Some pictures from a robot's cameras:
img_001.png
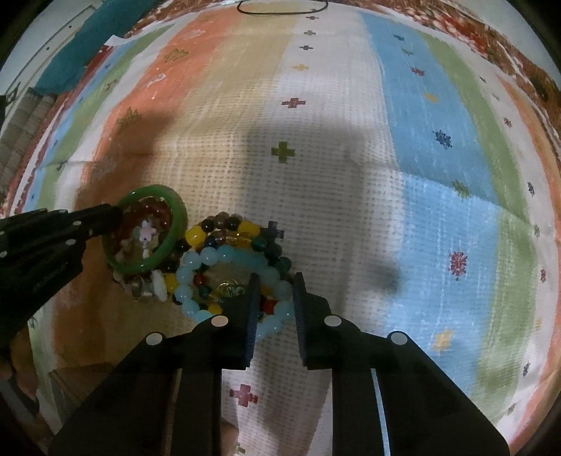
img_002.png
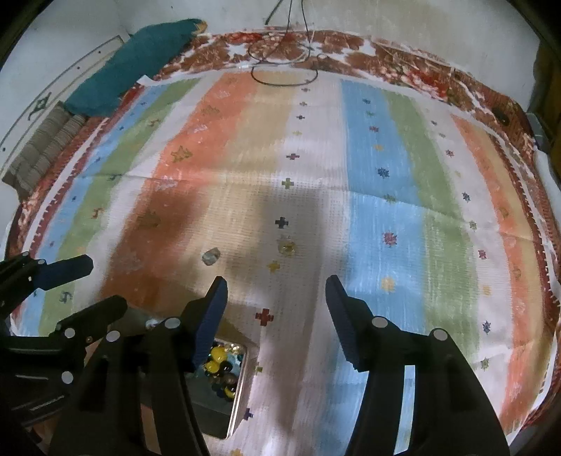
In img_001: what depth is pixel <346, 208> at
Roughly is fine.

around 133 millimetres

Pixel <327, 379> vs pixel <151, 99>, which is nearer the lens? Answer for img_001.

pixel <327, 379>

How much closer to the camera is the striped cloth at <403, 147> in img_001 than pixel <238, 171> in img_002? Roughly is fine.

163 millimetres

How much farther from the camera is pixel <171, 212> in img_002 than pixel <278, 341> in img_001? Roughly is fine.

158 millimetres

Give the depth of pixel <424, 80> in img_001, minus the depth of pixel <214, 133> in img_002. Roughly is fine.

-185 millimetres

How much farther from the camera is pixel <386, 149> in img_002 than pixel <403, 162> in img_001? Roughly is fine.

188 millimetres

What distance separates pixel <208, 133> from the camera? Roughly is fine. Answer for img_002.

around 353 millimetres

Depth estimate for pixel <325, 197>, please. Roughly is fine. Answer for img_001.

around 137 millimetres

